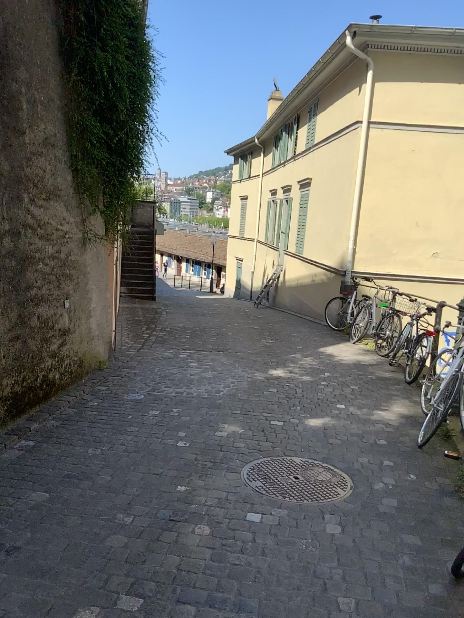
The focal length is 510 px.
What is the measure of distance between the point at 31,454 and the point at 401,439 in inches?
109

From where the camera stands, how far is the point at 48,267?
15.4ft

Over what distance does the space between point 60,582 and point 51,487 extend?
905mm

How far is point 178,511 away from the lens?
9.10ft

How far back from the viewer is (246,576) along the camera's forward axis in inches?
88.1

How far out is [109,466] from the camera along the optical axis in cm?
332

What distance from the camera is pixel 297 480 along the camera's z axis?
3.27 m

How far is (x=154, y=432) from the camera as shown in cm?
399

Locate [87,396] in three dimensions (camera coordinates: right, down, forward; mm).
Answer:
(-1376, 837, 4840)

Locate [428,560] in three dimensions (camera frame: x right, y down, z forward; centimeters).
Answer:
(93, 120, 244)

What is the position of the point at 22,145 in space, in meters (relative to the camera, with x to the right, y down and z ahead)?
(-1.70, -1.30, 4.12)

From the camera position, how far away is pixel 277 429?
4.23 metres

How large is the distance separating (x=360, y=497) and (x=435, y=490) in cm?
52

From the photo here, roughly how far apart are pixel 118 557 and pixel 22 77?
377 cm

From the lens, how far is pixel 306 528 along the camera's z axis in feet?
8.80

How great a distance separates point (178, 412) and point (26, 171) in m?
2.41

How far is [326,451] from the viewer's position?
12.4 ft

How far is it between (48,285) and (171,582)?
3.19 m
